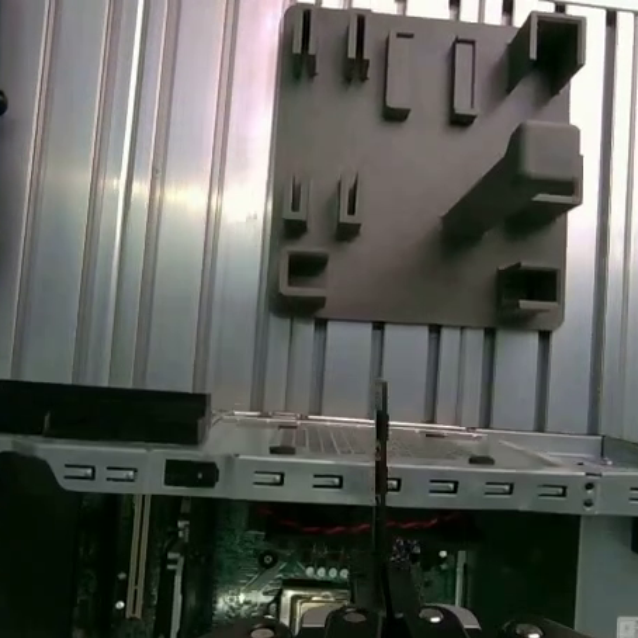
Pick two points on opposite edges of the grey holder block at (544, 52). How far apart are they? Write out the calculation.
Real size ≈ 4.9 cm
Endpoints: (509, 50), (583, 55)
Apparent size = √((583 − 509)² + (55 − 50)²) = 74 px
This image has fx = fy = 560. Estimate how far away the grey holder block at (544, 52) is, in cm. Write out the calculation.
Distance = focal length × real size / apparent size = 560 × 4.9 / 74 = 37.1 cm
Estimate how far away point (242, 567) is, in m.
0.357
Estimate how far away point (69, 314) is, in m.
0.367
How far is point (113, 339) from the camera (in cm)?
36.9
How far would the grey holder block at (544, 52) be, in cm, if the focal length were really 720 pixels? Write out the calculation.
Distance = focal length × real size / apparent size = 720 × 4.9 / 74 = 47.7 cm
